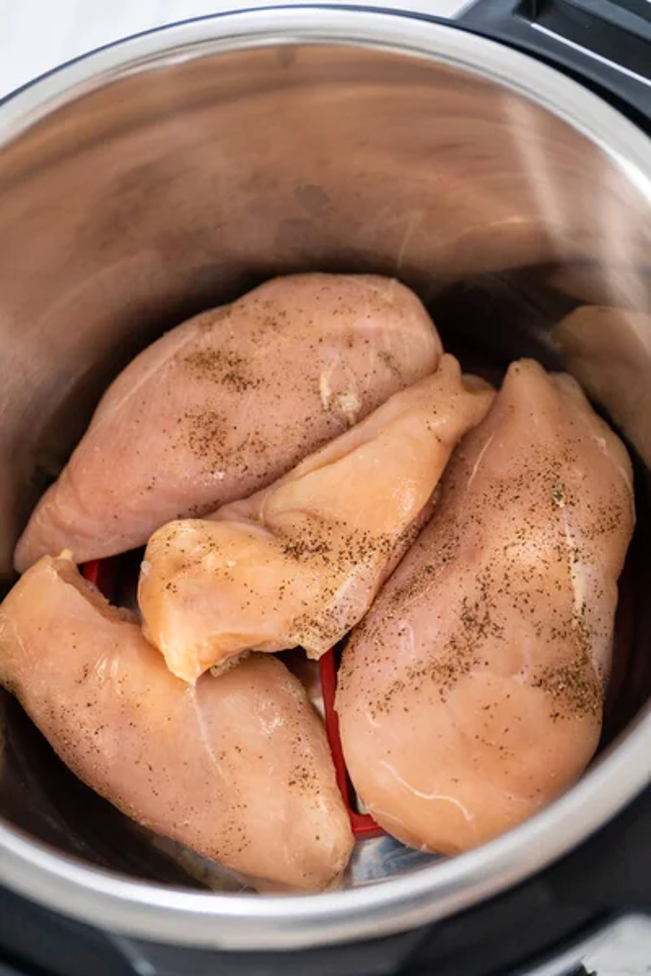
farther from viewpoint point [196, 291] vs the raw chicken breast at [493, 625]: point [196, 291]
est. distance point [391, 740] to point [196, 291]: 7.9 inches
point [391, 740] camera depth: 17.1 inches
